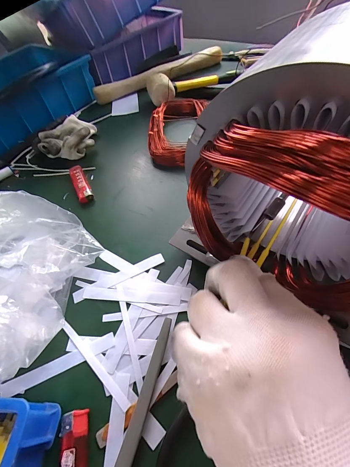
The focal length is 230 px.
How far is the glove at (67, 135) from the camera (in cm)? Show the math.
Edges: (38, 134), (96, 134)
Actual size ≈ 10.6 cm
Size in pixels = 96 − 38 = 58 px
Depth = focal length × actual size / size in pixels = 230 × 10.6 / 58 = 42.0 cm
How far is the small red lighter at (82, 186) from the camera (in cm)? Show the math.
Edges: (74, 166), (88, 202)
Actual size ≈ 6.1 cm
Size in pixels = √((88 − 74)² + (202 − 166)²) = 39 px
Depth = focal length × actual size / size in pixels = 230 × 6.1 / 39 = 36.0 cm
